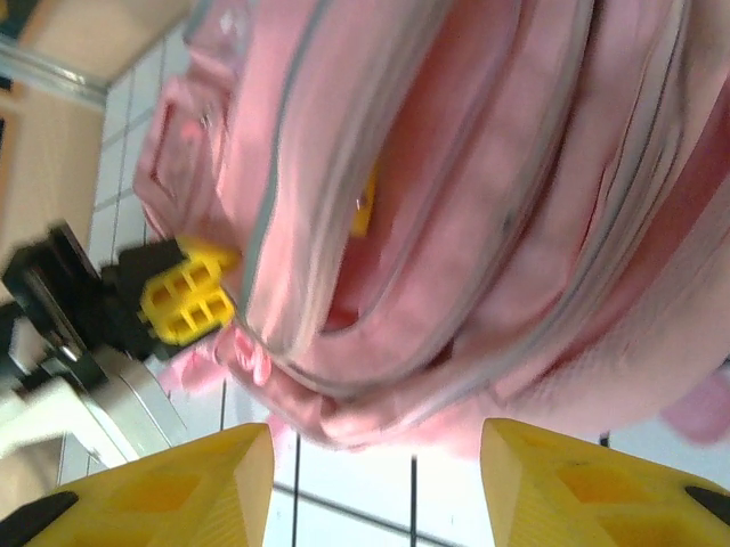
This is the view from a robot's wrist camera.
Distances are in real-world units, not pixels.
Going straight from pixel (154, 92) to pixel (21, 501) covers 62.5 centimeters.
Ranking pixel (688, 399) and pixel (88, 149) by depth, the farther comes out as pixel (88, 149).
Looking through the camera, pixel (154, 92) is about 58.5 centimeters away.
